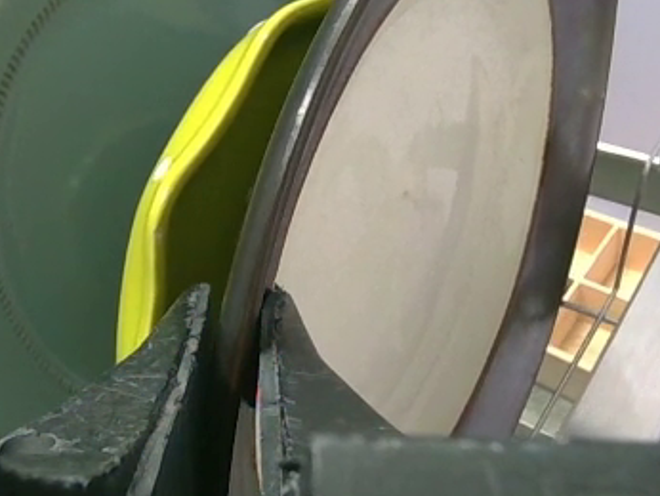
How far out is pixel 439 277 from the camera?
0.242 metres

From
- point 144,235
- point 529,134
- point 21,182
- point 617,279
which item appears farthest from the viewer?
point 617,279

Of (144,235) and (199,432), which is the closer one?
(199,432)

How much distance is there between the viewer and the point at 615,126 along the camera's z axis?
0.704 m

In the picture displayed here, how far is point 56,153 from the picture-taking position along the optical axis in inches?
8.40

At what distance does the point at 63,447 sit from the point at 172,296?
0.093m

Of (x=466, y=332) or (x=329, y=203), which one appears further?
(x=466, y=332)

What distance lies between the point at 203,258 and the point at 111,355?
0.288 feet

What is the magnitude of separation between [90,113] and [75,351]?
2.90 inches

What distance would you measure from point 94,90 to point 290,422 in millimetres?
167

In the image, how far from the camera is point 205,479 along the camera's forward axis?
12.1cm

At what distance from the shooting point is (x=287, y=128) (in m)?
0.120

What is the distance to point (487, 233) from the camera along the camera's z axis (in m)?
0.263

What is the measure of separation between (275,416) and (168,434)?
0.012 metres

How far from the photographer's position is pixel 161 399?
90mm

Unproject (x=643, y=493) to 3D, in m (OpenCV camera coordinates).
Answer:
(0.014, 0.011, 0.034)

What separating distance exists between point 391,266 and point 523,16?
0.087 meters

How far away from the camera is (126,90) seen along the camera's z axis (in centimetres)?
22.9

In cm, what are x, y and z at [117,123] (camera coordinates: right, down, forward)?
(-6.7, -3.9, 22.9)

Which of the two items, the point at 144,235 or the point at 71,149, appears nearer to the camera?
the point at 144,235

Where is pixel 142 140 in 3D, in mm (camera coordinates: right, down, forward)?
(-61, -35, 238)

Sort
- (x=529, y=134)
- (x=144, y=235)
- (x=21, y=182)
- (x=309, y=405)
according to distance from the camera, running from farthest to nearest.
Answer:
(x=529, y=134), (x=21, y=182), (x=144, y=235), (x=309, y=405)

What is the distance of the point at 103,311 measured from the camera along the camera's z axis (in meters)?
0.236
